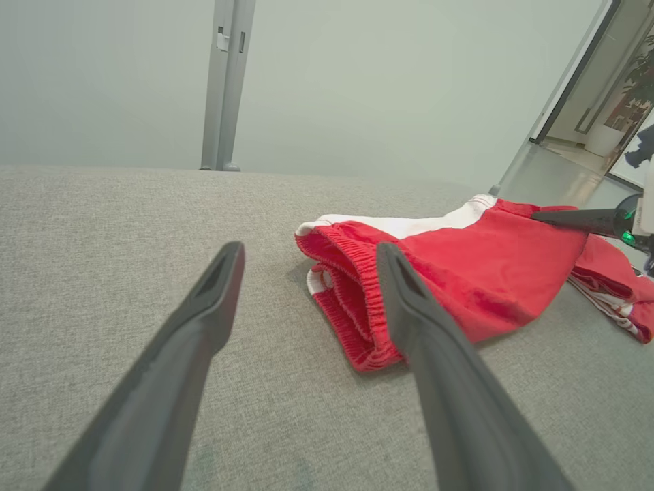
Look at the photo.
Please compute the straight-line distance between the grey metal post @ [226, 82] and the pale wall @ [34, 69]. (in centimeters)

Estimated: 31.1 cm.

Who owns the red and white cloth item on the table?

The photo can't show who owns it.

the depth at the grey metal post @ [226, 82]? (in centimeters)

It's 62.0 cm away.

depth check: the spot at pixel [139, 141] vs the spot at pixel [183, 275], which is farther

The spot at pixel [139, 141] is deeper.

Is the pale wall @ [34, 69] more than 20 cm from where the picture was taken?

yes

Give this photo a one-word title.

Laundry

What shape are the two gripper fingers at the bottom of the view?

Long, with blunt rounded tips

